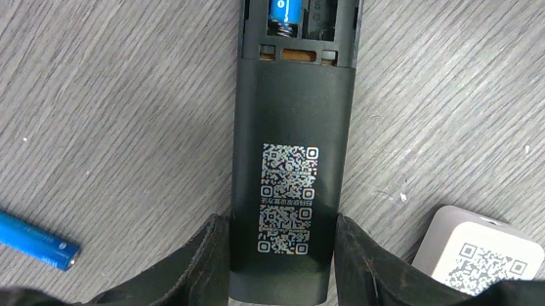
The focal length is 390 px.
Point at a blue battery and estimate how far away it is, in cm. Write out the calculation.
Pixel: (13, 232)
Edge pixels: (19, 250), (30, 225)
Apparent size = sqrt((30 - 19)^2 + (250 - 225)^2) = 27 px
Actual size: about 1.0 cm
Distance from the camera = focal length * actual size / apparent size = 390 * 1.0 / 27 = 14.4 cm
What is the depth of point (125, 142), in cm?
14.3
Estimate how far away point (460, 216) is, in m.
0.137
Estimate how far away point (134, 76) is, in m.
0.137
